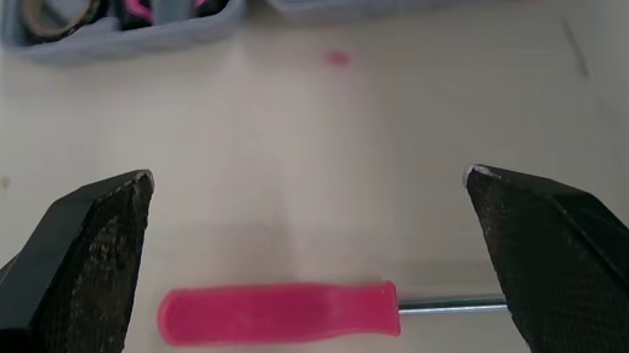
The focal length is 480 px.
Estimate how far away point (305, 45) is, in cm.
19.6
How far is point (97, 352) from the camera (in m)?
0.071
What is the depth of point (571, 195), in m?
0.075
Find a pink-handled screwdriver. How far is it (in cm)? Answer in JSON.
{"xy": [277, 314], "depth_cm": 16.0}
